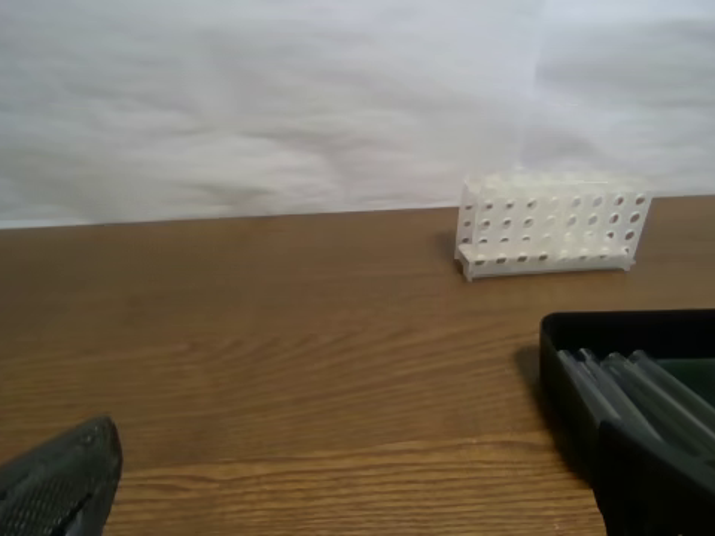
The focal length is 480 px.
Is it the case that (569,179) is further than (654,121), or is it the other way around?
(654,121)

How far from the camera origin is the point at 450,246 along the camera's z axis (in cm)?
55.5

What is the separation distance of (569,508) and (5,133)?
0.67 metres

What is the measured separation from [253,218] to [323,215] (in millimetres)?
91

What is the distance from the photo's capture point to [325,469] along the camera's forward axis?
11.58 inches

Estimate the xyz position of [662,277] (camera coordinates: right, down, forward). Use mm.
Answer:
(310, 10, 492)

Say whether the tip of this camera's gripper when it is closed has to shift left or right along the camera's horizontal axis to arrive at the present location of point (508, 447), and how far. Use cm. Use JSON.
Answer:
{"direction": "right", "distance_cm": 9.7}

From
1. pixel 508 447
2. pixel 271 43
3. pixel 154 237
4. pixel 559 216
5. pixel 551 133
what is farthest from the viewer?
pixel 551 133

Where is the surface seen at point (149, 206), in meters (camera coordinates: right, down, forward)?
(-0.266, -0.079, 0.613)

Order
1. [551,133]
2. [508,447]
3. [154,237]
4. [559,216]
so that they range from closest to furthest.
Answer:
[508,447], [559,216], [154,237], [551,133]

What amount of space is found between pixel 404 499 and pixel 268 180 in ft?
1.44

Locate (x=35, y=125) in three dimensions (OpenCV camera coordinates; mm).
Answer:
(-374, -165, 551)

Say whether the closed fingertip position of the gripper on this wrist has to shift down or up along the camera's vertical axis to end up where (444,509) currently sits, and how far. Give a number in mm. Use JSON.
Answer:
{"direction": "down", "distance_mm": 100}

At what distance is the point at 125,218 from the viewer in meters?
0.62

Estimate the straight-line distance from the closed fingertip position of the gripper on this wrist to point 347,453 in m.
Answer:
0.22

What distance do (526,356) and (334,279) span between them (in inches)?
7.87

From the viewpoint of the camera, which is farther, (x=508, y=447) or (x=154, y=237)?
(x=154, y=237)

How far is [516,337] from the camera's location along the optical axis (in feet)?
1.34

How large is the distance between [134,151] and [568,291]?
1.681 ft

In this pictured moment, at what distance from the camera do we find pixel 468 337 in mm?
408

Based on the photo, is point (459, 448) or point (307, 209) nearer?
point (459, 448)

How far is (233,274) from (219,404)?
0.18 meters

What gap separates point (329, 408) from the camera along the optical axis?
0.34 m

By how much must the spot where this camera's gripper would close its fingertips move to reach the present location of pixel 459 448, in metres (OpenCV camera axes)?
(0.066, 0.079, 0.211)

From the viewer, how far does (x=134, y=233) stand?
58.8 cm

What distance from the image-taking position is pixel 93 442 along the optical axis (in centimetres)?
8.9

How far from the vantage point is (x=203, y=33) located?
523mm
